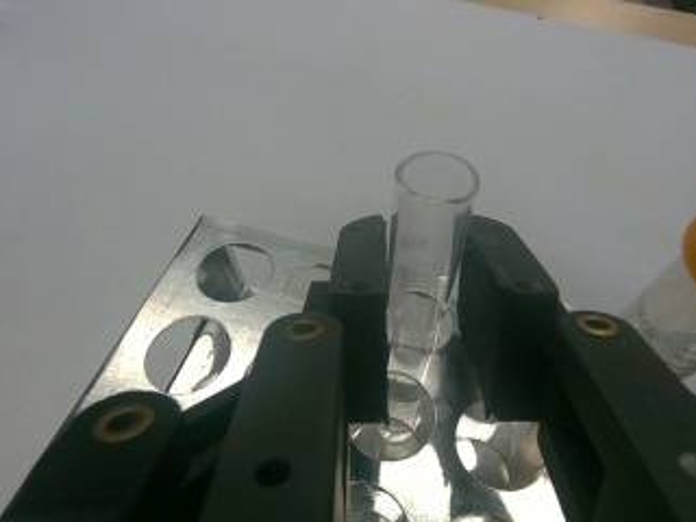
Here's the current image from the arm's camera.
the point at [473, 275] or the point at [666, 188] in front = the point at [473, 275]
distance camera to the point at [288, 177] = 245 millimeters
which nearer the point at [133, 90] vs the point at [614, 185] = the point at [614, 185]
